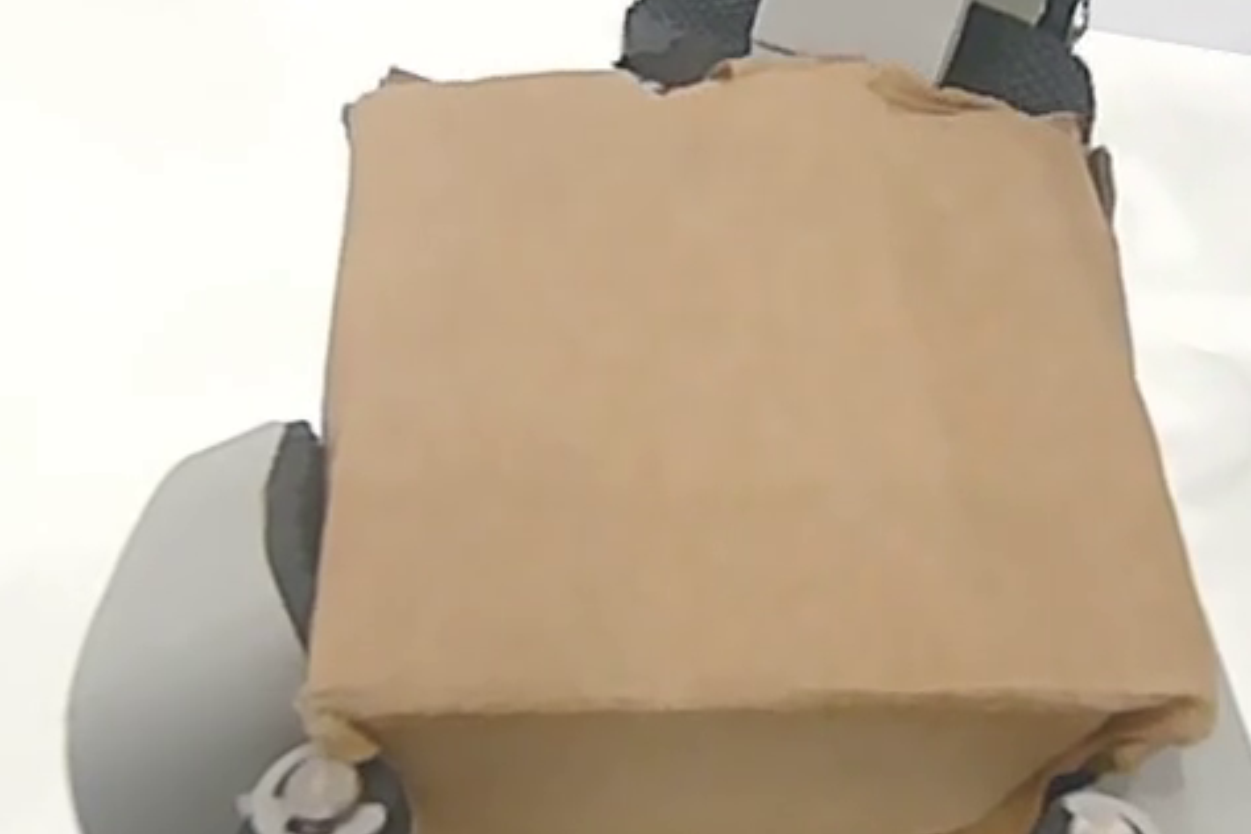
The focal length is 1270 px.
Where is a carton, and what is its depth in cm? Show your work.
Location: (727, 423)
Edge pixels: (317, 587), (1182, 551)
Span in the image = sqrt((1182 - 317)^2 + (587 - 551)^2) = 866 px
Actual span: about 6.6 cm
Depth = focal length * actual span / span in the image = 1270 * 6.6 / 866 = 9.7 cm
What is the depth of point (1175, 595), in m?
0.10
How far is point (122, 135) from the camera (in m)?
0.42
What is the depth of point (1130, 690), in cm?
9.2
